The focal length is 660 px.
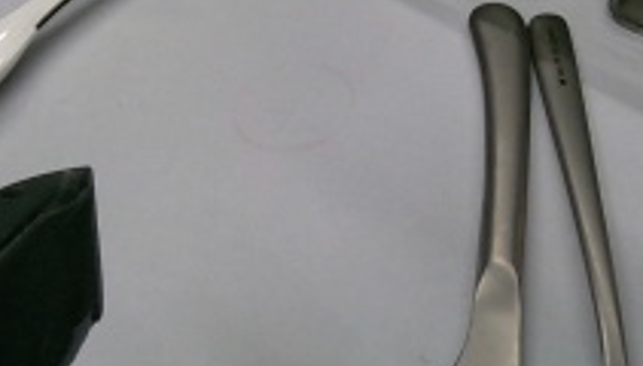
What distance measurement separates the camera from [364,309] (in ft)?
0.533

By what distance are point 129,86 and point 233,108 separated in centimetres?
4.1

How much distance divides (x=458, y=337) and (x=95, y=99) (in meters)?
0.146

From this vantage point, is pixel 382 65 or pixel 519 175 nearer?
pixel 519 175

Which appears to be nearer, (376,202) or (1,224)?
(1,224)

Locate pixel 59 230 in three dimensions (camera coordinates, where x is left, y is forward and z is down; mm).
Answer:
(29, 75, 5)

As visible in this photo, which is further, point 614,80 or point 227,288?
point 614,80

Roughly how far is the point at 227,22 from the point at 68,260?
7.15 inches

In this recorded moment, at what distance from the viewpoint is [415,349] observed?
154mm

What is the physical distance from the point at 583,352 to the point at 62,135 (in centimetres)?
16.8

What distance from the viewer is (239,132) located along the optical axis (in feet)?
0.681

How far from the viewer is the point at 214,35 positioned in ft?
0.792

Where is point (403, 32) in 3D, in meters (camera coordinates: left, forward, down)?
(-0.029, 0.226, -0.052)

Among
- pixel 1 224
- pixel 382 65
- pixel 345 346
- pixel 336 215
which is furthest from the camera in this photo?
pixel 382 65

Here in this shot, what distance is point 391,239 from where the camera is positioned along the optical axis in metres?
0.174

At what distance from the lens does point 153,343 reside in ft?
0.544

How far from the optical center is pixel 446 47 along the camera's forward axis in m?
0.217

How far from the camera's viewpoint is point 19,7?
0.251 m

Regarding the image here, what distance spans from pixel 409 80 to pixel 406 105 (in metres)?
0.011

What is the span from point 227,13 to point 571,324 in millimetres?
165

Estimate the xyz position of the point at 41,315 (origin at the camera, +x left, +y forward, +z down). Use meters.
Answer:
(0.030, 0.073, 0.014)

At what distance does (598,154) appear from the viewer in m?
0.180

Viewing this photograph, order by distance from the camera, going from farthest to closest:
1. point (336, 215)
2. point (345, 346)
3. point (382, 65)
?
point (382, 65) > point (336, 215) > point (345, 346)
